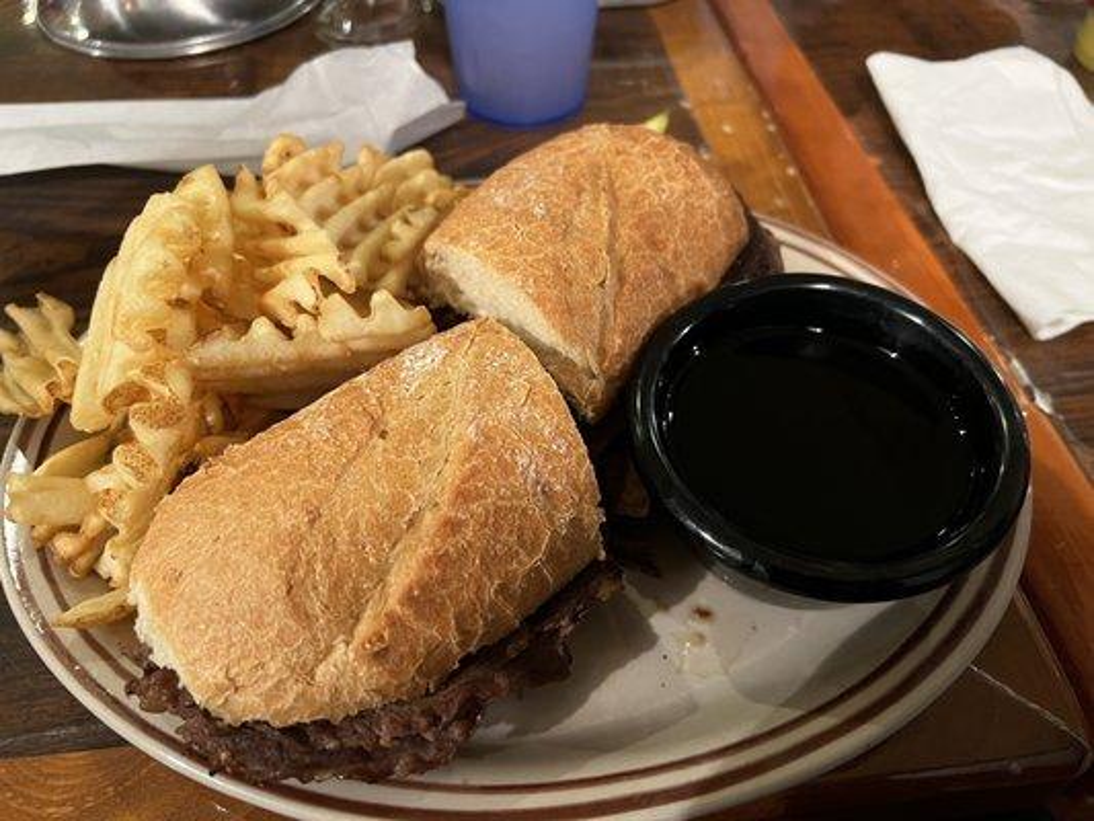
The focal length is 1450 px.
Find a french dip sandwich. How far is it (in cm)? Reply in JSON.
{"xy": [374, 567], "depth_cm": 29.4}
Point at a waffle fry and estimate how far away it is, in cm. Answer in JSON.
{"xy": [308, 347], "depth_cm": 33.3}
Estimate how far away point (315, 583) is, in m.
0.29
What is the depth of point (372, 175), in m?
0.40
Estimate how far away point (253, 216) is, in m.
0.36
